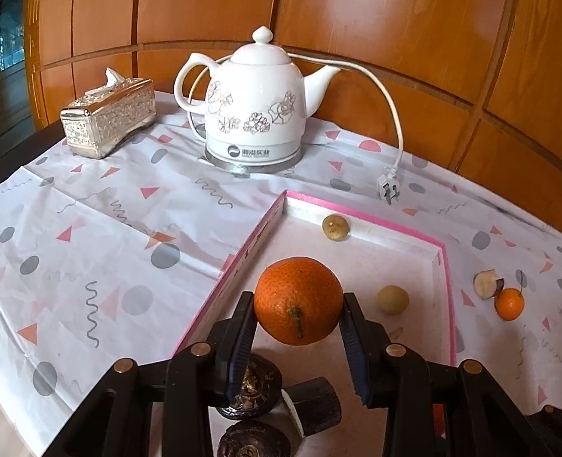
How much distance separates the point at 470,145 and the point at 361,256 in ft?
1.088

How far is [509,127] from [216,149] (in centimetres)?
50.2

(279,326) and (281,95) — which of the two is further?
(281,95)

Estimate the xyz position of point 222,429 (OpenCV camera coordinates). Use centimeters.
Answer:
(-4.0, 12.8, 13.1)

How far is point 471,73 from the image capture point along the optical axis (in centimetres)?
29.1

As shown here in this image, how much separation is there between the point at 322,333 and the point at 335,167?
32.2cm

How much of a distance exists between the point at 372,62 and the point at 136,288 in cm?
45.2

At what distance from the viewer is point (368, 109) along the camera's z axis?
0.410 meters

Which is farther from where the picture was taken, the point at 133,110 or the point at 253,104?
the point at 133,110

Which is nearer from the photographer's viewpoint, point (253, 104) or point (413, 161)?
point (253, 104)

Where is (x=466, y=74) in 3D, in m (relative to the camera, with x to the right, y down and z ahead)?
(0.297, -0.254, 0.296)

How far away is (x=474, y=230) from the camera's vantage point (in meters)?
0.296

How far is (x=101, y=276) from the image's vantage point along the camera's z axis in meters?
0.208

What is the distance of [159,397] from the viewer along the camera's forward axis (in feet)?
0.214

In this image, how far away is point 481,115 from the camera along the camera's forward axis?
1.080ft

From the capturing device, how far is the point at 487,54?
0.837 ft

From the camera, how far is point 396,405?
5.3 centimetres

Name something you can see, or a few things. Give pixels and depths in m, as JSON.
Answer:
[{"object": "white kettle", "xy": [258, 110], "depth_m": 0.297}, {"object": "silver tissue box", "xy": [110, 116], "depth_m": 0.347}, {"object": "pink-rimmed tray", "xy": [368, 223], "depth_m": 0.267}]
